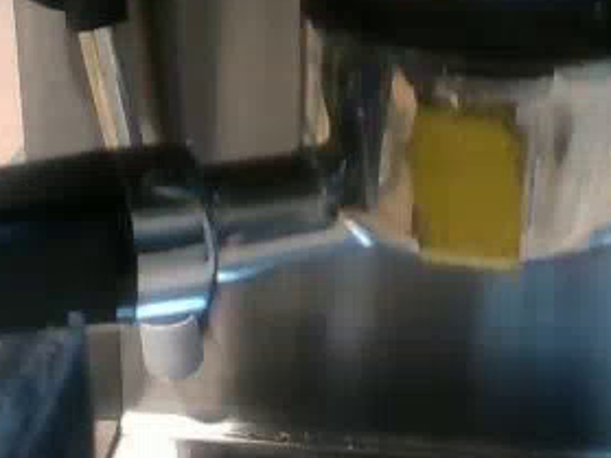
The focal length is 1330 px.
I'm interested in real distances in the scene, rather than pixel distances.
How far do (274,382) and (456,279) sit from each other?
0.164 feet

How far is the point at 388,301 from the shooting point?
11.35 inches

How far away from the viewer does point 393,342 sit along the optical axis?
29.3 centimetres

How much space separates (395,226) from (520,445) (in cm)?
11.9

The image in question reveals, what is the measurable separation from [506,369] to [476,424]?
17mm

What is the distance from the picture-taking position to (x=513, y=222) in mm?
190

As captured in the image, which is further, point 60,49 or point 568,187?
point 60,49

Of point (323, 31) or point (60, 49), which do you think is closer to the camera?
point (323, 31)

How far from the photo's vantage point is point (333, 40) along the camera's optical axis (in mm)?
189

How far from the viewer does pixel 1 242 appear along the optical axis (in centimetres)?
18.6

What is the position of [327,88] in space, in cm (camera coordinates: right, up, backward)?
(0.3, 2.1, -19.6)

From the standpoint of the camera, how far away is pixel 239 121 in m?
0.27

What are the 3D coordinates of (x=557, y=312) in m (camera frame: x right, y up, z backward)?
(0.053, -0.018, -0.283)

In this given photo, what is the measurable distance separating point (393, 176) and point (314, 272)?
0.316 ft

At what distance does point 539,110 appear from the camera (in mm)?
181

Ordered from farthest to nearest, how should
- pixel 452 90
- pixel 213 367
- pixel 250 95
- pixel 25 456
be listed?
1. pixel 213 367
2. pixel 250 95
3. pixel 452 90
4. pixel 25 456

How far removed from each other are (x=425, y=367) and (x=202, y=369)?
5.0cm

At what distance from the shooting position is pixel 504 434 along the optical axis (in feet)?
0.99

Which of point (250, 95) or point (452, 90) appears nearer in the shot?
point (452, 90)

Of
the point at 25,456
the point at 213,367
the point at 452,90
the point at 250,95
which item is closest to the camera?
the point at 25,456

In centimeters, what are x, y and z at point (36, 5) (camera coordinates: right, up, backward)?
(-5.3, 4.4, -26.3)

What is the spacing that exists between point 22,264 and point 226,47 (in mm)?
89

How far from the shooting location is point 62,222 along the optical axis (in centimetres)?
18.9
